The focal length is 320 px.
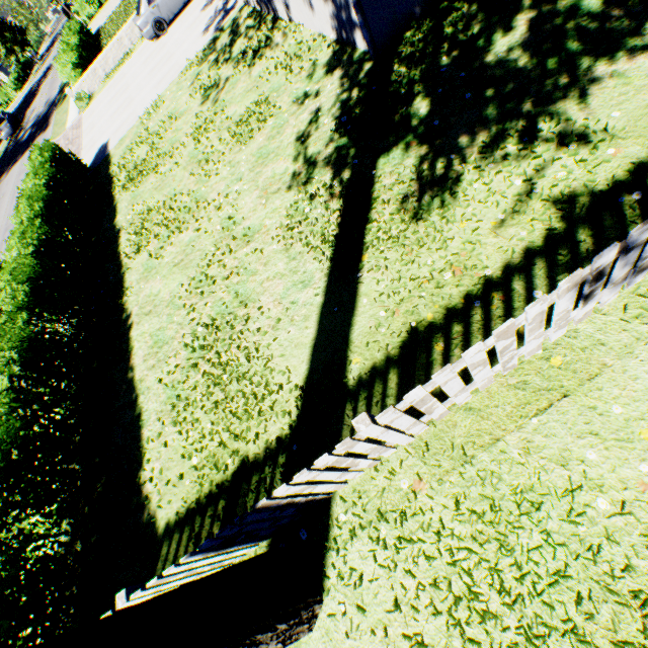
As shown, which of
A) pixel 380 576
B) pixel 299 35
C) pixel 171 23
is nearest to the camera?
pixel 380 576

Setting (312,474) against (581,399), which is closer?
(312,474)

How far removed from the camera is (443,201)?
4582 mm

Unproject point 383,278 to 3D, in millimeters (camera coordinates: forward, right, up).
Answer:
(4562, 834, 634)

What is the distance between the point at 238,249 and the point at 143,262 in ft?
11.7

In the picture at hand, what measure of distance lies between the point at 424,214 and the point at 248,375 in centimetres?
363

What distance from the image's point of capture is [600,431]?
2.88 metres

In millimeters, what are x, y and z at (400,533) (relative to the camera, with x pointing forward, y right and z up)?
(3346, 789, -2159)

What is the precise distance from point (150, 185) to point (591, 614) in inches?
502

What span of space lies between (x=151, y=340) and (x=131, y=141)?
10.7 meters

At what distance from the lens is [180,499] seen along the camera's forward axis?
4938mm

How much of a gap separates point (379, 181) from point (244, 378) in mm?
3867

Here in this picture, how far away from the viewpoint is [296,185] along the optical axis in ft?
21.2

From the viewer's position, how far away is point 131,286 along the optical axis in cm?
838

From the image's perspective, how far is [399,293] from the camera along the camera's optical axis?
14.4ft

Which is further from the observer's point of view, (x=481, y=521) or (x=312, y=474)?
(x=481, y=521)

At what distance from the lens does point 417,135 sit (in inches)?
210

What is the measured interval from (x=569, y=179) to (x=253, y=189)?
5.74 m

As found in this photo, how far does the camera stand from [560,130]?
4.13m

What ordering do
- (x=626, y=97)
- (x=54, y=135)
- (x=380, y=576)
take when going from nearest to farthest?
1. (x=380, y=576)
2. (x=626, y=97)
3. (x=54, y=135)

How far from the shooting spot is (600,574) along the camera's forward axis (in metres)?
2.56

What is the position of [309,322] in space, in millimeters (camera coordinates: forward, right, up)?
(4992, -226, 23)

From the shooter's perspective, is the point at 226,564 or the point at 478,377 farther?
the point at 226,564
